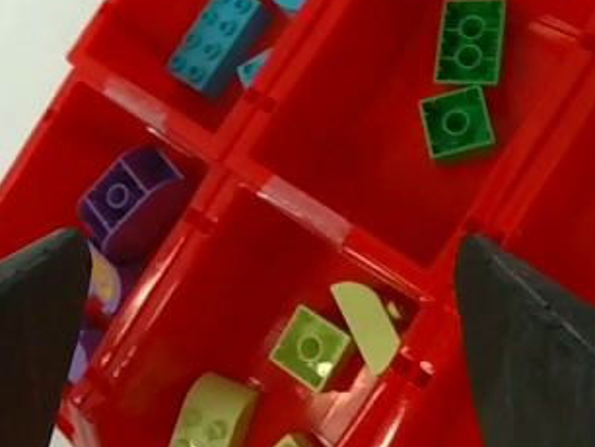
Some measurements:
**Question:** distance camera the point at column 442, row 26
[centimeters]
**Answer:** It's roughly 38.3 cm from the lens.

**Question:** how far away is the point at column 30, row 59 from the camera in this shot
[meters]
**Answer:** 0.522 m, roughly.

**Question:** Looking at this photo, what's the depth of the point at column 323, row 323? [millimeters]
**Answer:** The camera is 377 mm from the point at column 323, row 323.

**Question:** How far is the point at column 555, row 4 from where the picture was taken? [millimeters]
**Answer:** Roughly 358 mm from the viewpoint.

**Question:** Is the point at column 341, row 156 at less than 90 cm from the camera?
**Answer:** Yes

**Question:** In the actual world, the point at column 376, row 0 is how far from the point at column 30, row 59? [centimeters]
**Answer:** roughly 27.5 cm

